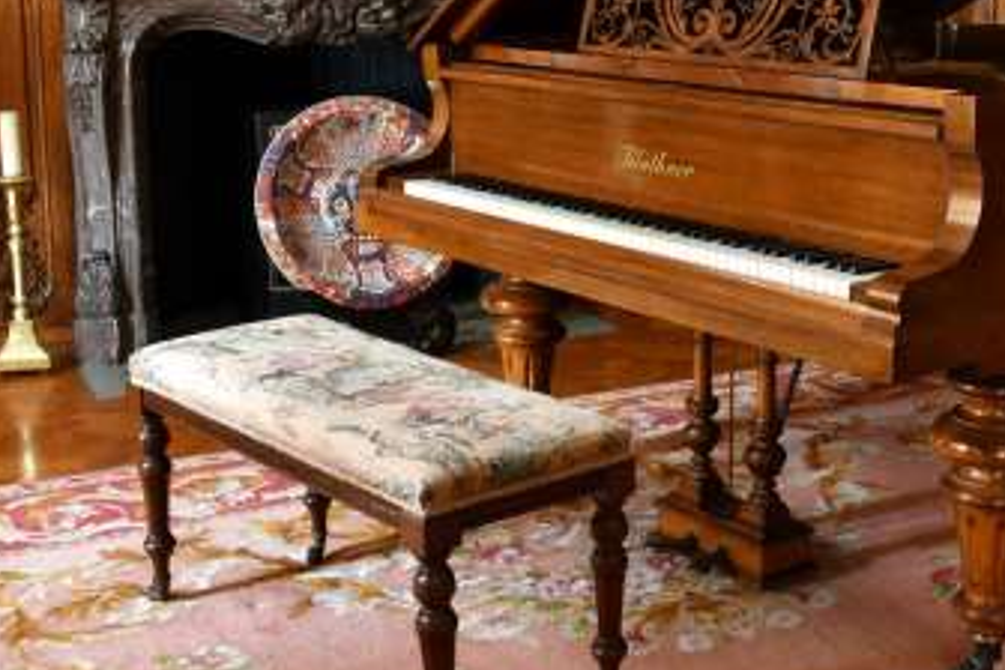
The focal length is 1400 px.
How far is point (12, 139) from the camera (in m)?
3.973
